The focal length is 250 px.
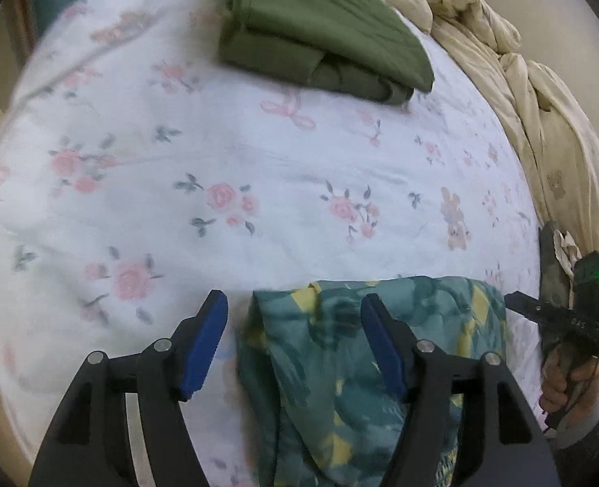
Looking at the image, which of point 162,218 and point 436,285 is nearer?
point 162,218

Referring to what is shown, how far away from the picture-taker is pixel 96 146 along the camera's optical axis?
0.111m

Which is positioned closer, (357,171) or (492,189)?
(357,171)

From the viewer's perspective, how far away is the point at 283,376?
10.6 cm

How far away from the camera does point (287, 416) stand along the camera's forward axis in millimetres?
103

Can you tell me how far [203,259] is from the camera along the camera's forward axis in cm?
12.8

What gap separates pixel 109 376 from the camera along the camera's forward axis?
56 millimetres

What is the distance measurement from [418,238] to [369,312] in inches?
5.08

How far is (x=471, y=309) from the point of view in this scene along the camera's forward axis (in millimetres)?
159

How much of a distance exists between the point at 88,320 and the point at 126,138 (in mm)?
113

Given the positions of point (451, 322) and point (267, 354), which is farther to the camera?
point (451, 322)

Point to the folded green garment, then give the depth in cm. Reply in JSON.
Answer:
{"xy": [324, 43], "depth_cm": 16.5}

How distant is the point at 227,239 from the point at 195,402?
95 millimetres

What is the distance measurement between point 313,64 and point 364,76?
2.40 inches

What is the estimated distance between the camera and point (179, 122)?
14.0cm

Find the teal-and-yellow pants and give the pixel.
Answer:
(369, 362)

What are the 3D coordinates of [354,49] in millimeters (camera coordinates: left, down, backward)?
(-53, -181, -176)

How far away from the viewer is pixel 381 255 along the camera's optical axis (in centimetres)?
18.0

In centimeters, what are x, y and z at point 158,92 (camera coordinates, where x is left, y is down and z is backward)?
(10.5, -11.1, -13.8)
